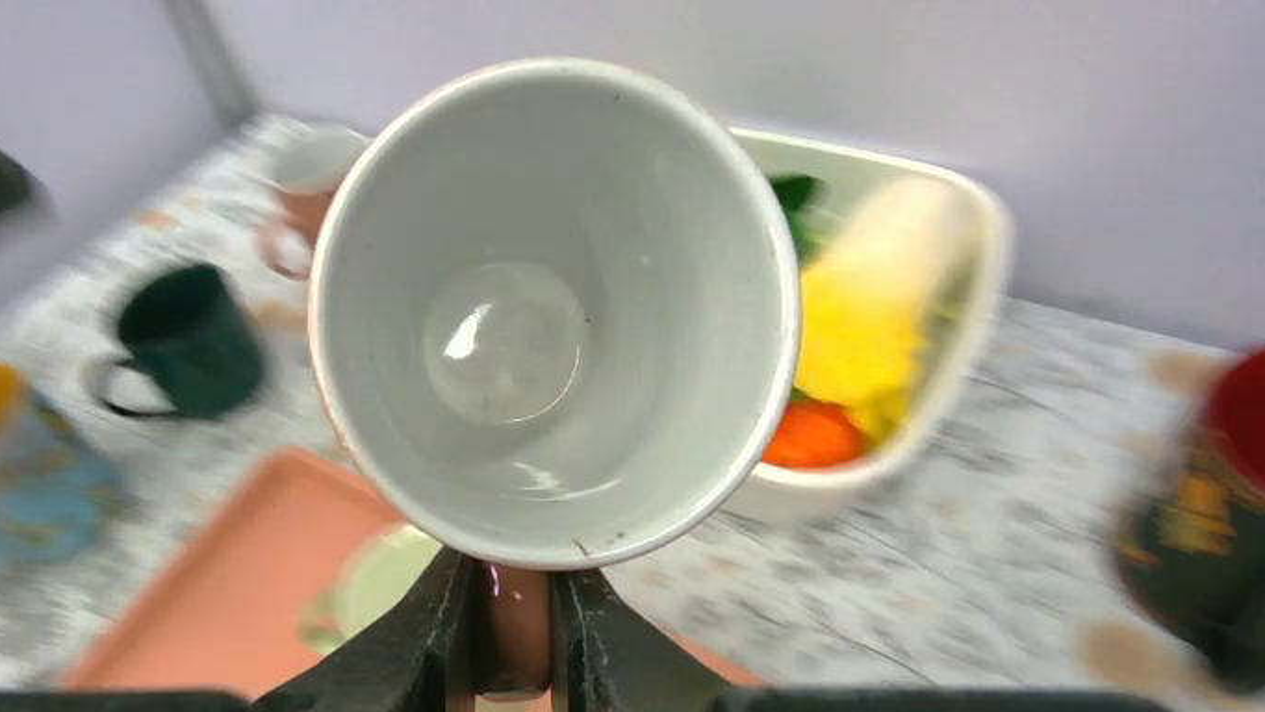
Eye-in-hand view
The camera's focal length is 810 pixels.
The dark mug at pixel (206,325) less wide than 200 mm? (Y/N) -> Y
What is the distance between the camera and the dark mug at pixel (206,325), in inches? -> 21.3
